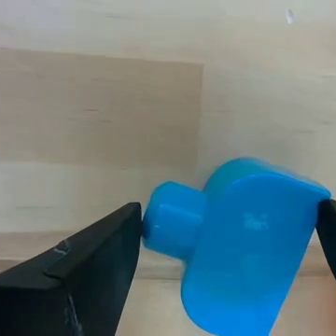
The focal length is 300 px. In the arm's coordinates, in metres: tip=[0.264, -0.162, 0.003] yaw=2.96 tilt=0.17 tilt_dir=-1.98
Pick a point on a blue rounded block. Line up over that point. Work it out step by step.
Blue rounded block: at (240, 242)
Where the gripper would land: (238, 217)
Offset right in the picture: about 0.000 m
Offset up in the picture: about -0.008 m
Picture right, in the arm's axes = (cos(yaw), sin(yaw)) = (cos(2.96), sin(2.96)) = (-0.984, 0.181)
Picture up, in the arm's axes = (-sin(yaw), cos(yaw)) = (-0.181, -0.984)
Move = offset right * picture right + offset up * picture up = 0.000 * (-0.984, 0.181) + (-0.008) * (-0.181, -0.984) = (0.001, 0.008) m
New position = tip + move = (0.264, -0.162) + (0.001, 0.008) = (0.265, -0.154) m
Distance to move = sqrt(0.001^2 + 0.008^2) = 0.008 m
Lined up before moving (within 0.02 m)? 0.008 < 0.02, so yes
